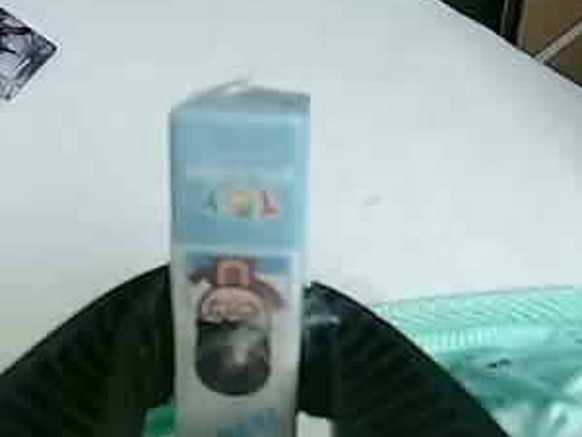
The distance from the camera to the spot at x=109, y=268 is 40.1 centimeters.
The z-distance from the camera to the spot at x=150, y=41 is 51.4 centimeters.
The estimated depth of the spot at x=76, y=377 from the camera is 11.1 centimeters.
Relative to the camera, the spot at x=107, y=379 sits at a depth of 11.1 centimeters.
